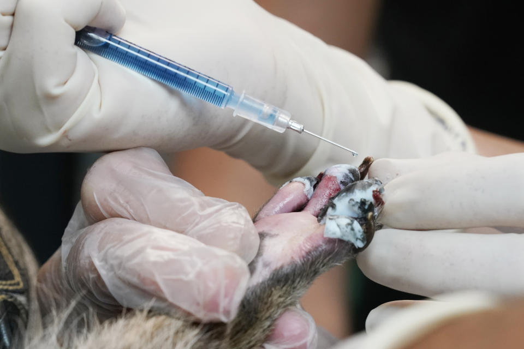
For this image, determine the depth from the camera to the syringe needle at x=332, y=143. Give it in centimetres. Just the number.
21.3
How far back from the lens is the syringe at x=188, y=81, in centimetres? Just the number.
20.5
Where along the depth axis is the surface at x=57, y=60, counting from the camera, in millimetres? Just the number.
183
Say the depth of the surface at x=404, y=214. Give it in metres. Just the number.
0.195
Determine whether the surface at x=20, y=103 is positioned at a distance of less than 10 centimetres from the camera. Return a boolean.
False
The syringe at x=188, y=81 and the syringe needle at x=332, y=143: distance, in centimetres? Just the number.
5.1
